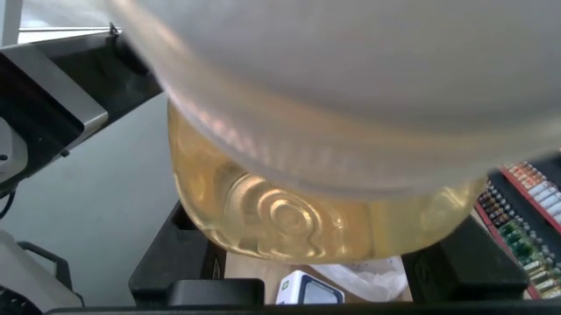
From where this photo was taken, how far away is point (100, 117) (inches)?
~18.7 inches

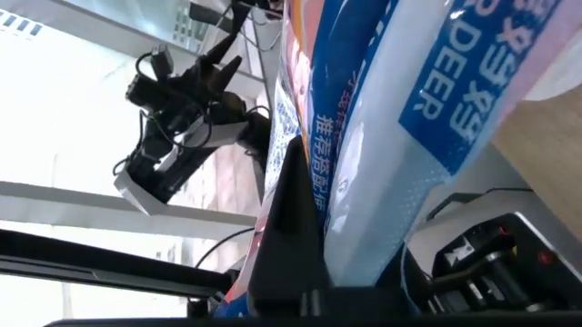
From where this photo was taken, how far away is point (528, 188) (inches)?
~14.0 inches

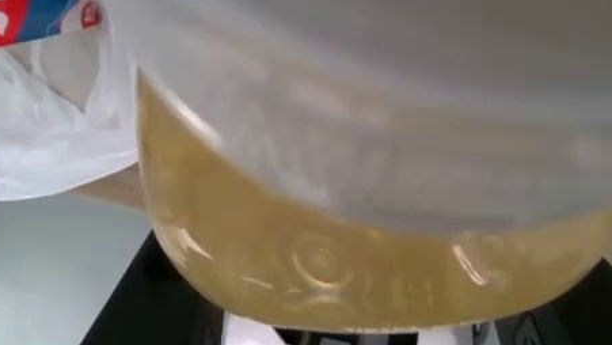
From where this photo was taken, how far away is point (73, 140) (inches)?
~11.1 inches

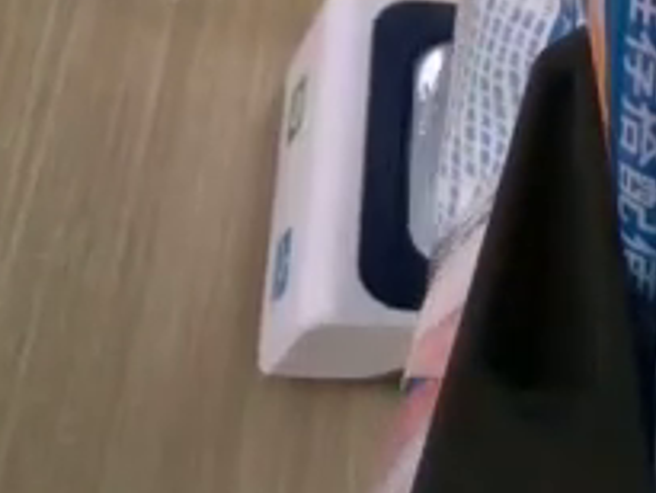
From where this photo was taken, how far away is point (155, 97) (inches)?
~11.6 inches

